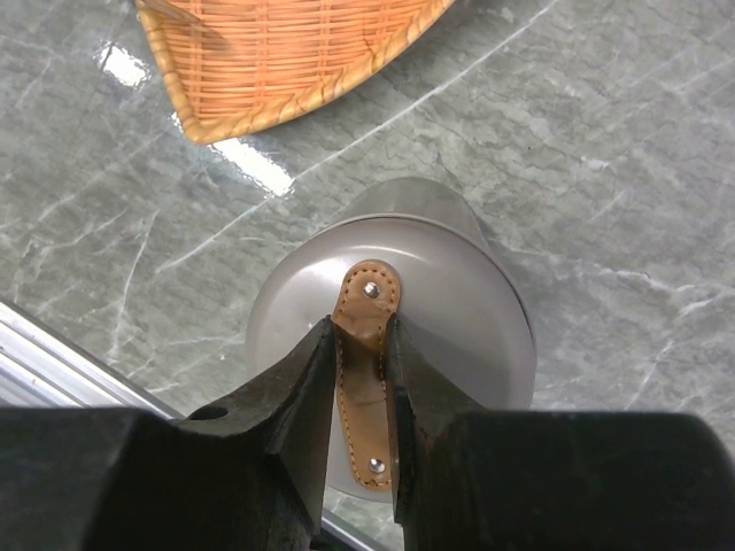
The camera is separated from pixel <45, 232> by 14 inches.
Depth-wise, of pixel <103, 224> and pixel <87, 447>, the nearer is pixel <87, 447>.
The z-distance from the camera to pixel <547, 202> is 12 inches.
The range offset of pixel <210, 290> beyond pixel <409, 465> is 12 inches.
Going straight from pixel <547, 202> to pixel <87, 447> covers 12 inches.
